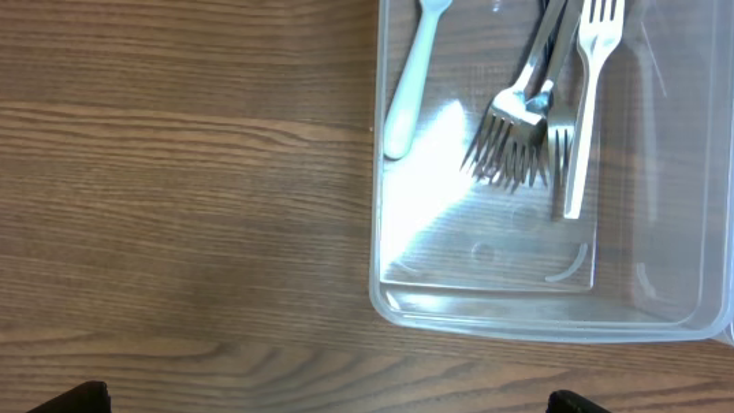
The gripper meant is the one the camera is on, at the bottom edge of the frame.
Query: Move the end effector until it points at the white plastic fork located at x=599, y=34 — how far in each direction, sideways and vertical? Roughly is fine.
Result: right 0.19 metres and up 0.07 metres
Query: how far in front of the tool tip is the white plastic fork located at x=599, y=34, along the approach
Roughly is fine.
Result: roughly 0.27 metres
